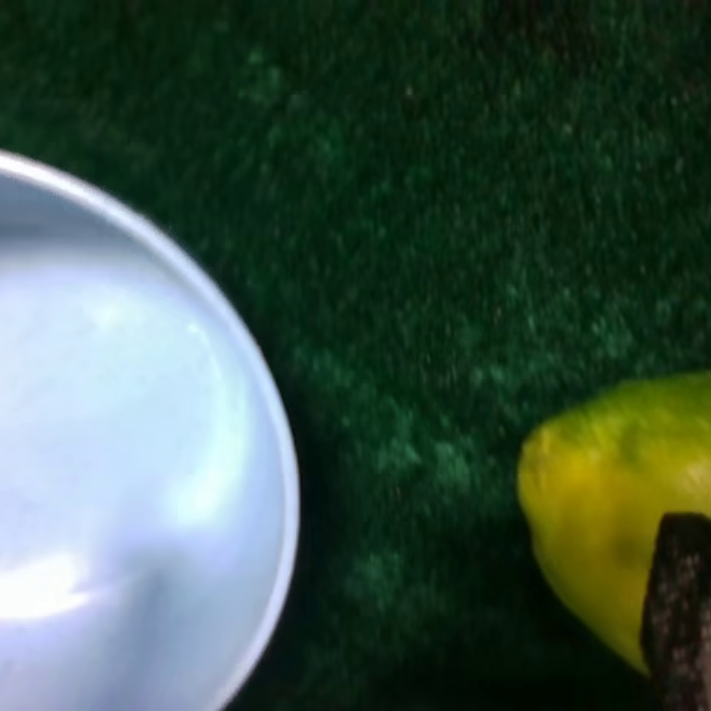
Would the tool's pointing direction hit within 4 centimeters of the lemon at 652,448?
No.
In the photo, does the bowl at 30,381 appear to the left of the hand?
Yes.
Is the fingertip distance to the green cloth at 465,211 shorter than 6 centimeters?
No.
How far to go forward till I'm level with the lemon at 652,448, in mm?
37 millimeters ahead.
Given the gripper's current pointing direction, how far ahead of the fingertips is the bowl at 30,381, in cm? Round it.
Close to 7 centimeters.
